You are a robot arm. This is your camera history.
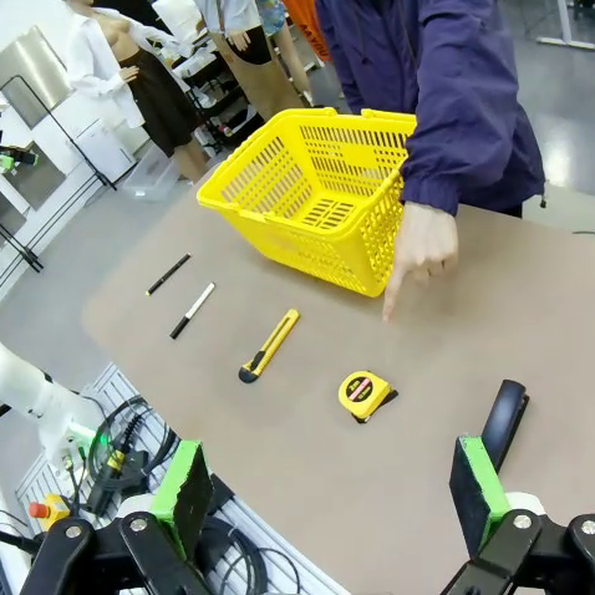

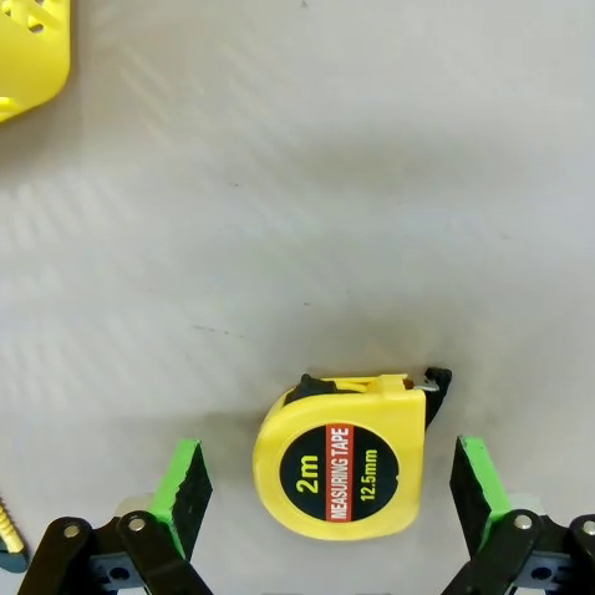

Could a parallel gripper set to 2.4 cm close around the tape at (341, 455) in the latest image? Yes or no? No.
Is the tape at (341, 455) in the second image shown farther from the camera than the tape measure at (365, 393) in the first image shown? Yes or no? No.
